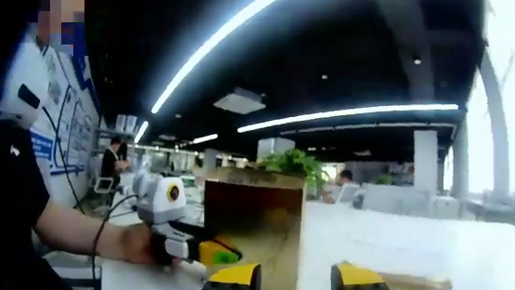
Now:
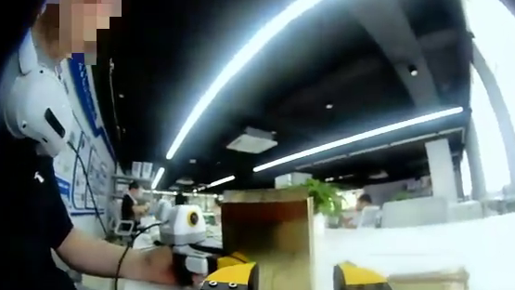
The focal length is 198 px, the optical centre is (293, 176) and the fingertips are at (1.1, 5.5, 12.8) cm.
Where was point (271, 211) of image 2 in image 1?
[261, 196]
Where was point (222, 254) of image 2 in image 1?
[204, 237]
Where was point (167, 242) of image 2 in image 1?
[145, 218]
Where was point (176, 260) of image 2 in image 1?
[155, 241]
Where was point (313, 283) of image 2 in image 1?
[300, 275]
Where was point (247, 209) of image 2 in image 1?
[235, 191]
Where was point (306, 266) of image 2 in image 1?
[295, 258]
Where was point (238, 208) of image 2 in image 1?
[224, 189]
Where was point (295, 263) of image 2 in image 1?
[283, 254]
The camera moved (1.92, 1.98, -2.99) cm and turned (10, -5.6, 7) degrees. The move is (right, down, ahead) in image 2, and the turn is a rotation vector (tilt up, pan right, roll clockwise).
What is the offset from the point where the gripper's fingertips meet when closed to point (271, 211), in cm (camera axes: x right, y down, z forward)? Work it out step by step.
In image 1: (261, 196)
Lens distortion: small
With the camera's turn undone = (261, 196) rotated by (-10, 5.6, -7) degrees = (285, 234)
Disparity in y = 234 - 211 = 23 px
Pixels from centre = 234 - 176 = 58 px
Depth = (focal length * move down - pixels from centre * move ahead) / disparity = (198 * 1.98 - 58 * (-2.99)) / 23 = (392.04 - (-173.42)) / 23 = 565.46 / 23 = 24.6 cm
Right of the camera ≈ -2.8 cm
Down from the camera ≈ 4.5 cm
Offset = (right, down, depth) - fingertips = (-2.8, 4.5, 24.6) - (1.1, 5.5, 12.8) = (-3.9, -1.0, 11.8) cm
Between the fingers? no
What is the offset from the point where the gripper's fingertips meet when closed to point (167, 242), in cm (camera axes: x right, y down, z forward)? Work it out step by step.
In image 1: (145, 218)
Lens distortion: significant, but it mostly cancels in the depth
With the camera's turn undone = (145, 218) rotated by (-10, 5.6, -7) degrees = (174, 269)
Disparity in y = 269 - 242 = 27 px
Pixels from centre = 269 - 176 = 93 px
Depth = (focal length * move down - pixels from centre * move ahead) / disparity = (198 * 1.98 - 93 * (-2.99)) / 27 = (392.04 - (-278.07)) / 27 = 670.11 / 27 = 24.8 cm
Right of the camera ≈ -19.5 cm
Down from the camera ≈ 10.2 cm
Offset = (right, down, depth) - fingertips = (-19.5, 10.2, 24.8) - (1.1, 5.5, 12.8) = (-20.6, 4.7, 12.0) cm
Between the fingers? no
